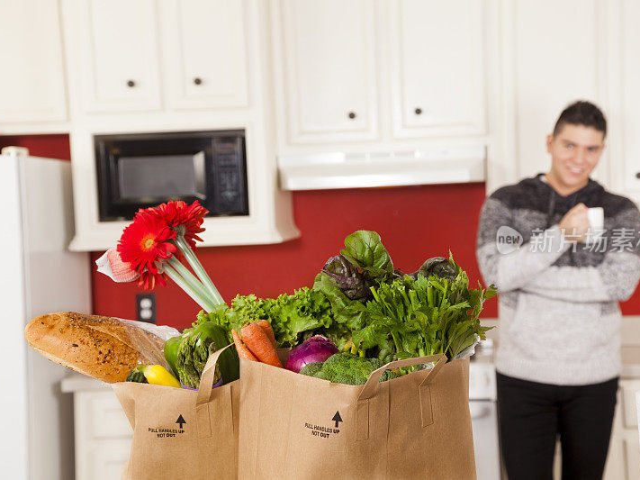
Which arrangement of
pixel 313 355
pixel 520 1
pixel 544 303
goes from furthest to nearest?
pixel 520 1
pixel 544 303
pixel 313 355

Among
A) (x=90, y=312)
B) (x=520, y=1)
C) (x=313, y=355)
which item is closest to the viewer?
(x=313, y=355)

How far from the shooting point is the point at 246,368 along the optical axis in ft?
2.36

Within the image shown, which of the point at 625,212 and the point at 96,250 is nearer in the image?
the point at 625,212

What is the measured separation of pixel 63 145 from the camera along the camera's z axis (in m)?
2.79

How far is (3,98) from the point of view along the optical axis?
250 centimetres

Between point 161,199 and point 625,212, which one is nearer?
point 625,212

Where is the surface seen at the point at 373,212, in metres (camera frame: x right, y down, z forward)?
(0.22, -0.12, 2.74)

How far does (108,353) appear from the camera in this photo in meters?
0.88

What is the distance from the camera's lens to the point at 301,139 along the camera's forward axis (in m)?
2.48

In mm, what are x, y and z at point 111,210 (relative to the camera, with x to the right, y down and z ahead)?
(-776, -110, 2470)

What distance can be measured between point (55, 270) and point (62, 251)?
0.10 metres

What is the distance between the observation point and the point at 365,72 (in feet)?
8.05

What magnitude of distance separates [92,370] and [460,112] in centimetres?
184

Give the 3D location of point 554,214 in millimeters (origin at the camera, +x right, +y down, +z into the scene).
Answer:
(758, -82, 2119)

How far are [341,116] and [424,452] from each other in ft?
6.20

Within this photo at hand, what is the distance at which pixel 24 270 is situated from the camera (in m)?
2.24

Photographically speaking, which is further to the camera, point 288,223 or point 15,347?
point 288,223

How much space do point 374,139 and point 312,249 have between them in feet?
1.88

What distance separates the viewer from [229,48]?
239 centimetres

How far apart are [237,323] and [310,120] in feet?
5.88

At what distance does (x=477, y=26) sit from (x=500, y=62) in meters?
0.16

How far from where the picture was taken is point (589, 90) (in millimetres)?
2335
